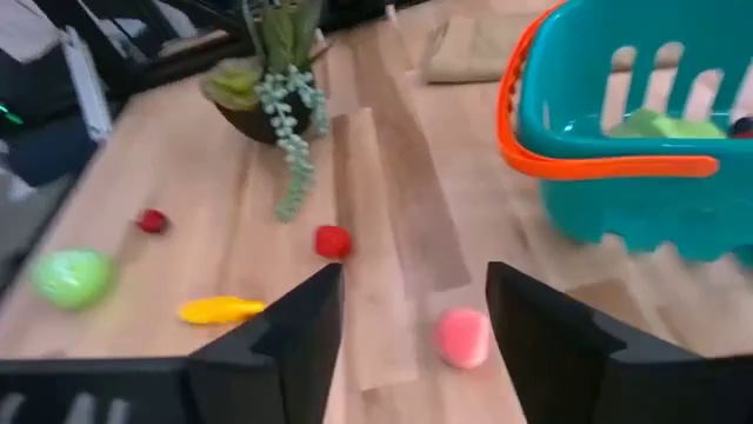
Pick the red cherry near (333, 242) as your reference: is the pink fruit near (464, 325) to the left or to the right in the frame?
Right
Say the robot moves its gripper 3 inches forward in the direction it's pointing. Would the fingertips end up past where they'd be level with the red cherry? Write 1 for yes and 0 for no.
0
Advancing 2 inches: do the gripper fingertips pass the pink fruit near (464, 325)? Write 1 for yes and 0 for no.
0
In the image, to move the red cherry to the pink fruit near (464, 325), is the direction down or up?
Down
